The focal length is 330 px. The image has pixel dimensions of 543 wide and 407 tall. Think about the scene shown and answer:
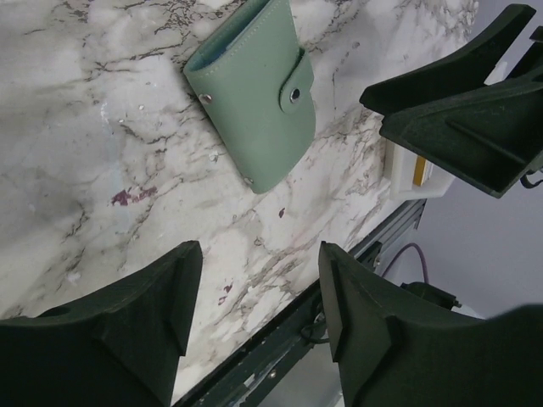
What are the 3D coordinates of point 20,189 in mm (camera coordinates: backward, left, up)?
(-133, 103, 7)

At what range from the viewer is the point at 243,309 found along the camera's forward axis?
0.31 meters

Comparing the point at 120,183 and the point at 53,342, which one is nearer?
the point at 53,342

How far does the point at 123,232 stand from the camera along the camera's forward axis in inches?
7.03

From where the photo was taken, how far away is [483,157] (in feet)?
0.65

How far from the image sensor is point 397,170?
408 mm

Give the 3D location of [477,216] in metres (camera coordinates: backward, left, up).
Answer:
(-0.656, -0.404, -0.018)

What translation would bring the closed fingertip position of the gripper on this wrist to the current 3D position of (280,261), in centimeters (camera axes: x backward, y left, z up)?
(-18.3, -1.3, -3.5)

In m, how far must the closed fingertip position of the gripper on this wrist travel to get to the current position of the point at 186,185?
0.08

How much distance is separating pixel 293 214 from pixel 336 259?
0.643 ft

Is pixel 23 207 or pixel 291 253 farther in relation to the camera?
pixel 291 253

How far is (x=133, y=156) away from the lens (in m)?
0.17

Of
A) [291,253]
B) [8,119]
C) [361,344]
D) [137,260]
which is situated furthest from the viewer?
[291,253]

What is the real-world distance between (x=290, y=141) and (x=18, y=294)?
17.6cm

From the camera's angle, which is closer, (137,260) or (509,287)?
(137,260)

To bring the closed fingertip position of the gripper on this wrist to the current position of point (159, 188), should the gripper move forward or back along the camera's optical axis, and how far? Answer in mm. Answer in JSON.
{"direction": "forward", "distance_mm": 36}

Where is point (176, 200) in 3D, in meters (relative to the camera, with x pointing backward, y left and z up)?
(-0.198, 0.059, 0.004)

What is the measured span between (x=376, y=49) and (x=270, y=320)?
299mm

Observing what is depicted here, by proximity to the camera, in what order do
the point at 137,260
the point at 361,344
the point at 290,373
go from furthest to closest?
the point at 290,373 > the point at 137,260 > the point at 361,344

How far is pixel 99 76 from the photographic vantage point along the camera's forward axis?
0.14 metres

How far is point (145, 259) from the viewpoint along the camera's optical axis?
0.649 ft

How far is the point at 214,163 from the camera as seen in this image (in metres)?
0.21

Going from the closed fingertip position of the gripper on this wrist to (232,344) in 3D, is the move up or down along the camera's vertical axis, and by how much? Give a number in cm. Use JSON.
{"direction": "down", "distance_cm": 11.5}

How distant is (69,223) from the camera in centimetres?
15.4

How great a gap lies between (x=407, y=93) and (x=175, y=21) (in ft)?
0.57

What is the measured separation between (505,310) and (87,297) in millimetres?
827

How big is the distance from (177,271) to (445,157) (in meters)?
0.17
